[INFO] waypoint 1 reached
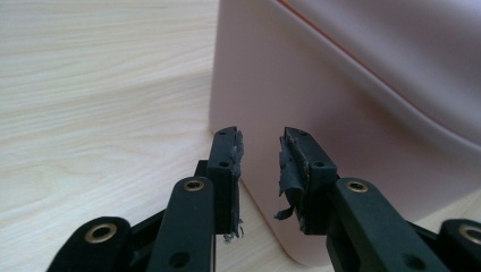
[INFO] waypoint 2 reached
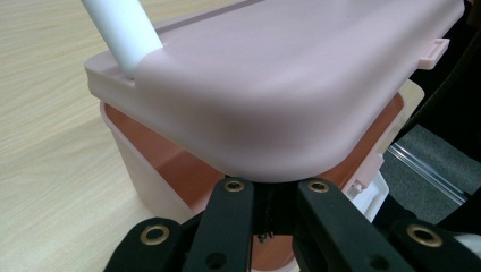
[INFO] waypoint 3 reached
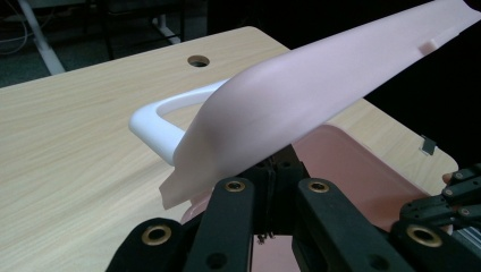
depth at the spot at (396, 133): 501 mm
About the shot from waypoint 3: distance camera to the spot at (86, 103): 420 mm
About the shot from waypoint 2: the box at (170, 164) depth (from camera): 277 mm
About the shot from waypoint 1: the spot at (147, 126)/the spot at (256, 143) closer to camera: The spot at (256, 143)
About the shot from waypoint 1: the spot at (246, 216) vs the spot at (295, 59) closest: The spot at (295, 59)
